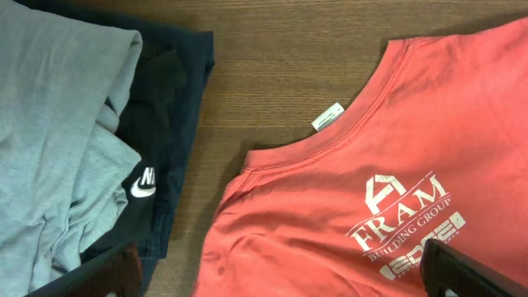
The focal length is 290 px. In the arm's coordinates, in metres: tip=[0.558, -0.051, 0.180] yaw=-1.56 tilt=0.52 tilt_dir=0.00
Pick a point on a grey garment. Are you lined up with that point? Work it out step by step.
Grey garment: at (66, 59)
Going straight down, the gripper lands at: (279, 200)
Error right in the picture ≈ -0.147 m
Error up in the picture ≈ 0.102 m
Picture right, in the arm's axes = (cos(yaw), sin(yaw)) = (cos(-1.56), sin(-1.56)) = (0.011, -1.000)
Picture up, in the arm's axes = (-sin(yaw), cos(yaw)) = (1.000, 0.011)
Move = error right * picture right + error up * picture up = -0.147 * (0.011, -1.000) + 0.102 * (1.000, 0.011) = (0.100, 0.148) m
Target = tip + move = (0.558, -0.051) + (0.100, 0.148) = (0.658, 0.097) m
Distance to move = sqrt(0.100^2 + 0.148^2) = 0.179 m
Lined up (within 0.02 m)? 0.179 >= 0.02, so no
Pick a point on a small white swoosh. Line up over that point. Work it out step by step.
Small white swoosh: at (140, 192)
Going straight down, the gripper lands at: (279, 200)
Error right in the picture ≈ -0.113 m
Error up in the picture ≈ 0.008 m
Picture right, in the arm's axes = (cos(yaw), sin(yaw)) = (cos(-1.56), sin(-1.56)) = (0.011, -1.000)
Picture up, in the arm's axes = (-sin(yaw), cos(yaw)) = (1.000, 0.011)
Move = error right * picture right + error up * picture up = -0.113 * (0.011, -1.000) + 0.008 * (1.000, 0.011) = (0.007, 0.113) m
Target = tip + move = (0.558, -0.051) + (0.007, 0.113) = (0.565, 0.062) m
Distance to move = sqrt(0.007^2 + 0.113^2) = 0.113 m
Already lined up (within 0.02 m)? 0.113 >= 0.02, so no
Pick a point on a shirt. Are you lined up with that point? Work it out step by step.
Shirt: at (436, 163)
Going straight down, the gripper lands at: (279, 200)
Error right in the picture ≈ 0.151 m
Error up in the picture ≈ 0.036 m
Picture right, in the arm's axes = (cos(yaw), sin(yaw)) = (cos(-1.56), sin(-1.56)) = (0.011, -1.000)
Picture up, in the arm's axes = (-sin(yaw), cos(yaw)) = (1.000, 0.011)
Move = error right * picture right + error up * picture up = 0.151 * (0.011, -1.000) + 0.036 * (1.000, 0.011) = (0.038, -0.151) m
Target = tip + move = (0.558, -0.051) + (0.038, -0.151) = (0.596, -0.202) m
Distance to move = sqrt(0.038^2 + (-0.151)^2) = 0.156 m
Lined up (within 0.02 m)? 0.156 >= 0.02, so no
